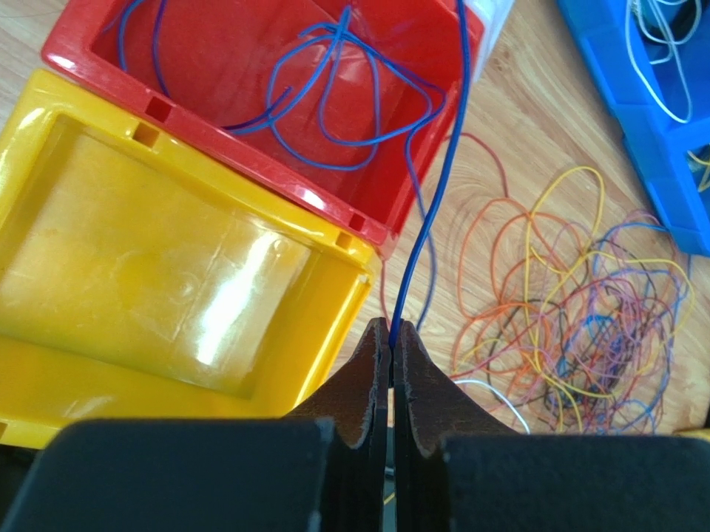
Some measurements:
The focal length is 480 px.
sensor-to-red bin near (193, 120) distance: 177 mm
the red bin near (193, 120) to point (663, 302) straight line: 524 mm
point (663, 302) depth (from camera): 503 mm
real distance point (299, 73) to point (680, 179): 324 mm
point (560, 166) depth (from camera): 385 mm
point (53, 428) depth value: 193 mm
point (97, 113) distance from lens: 165 mm
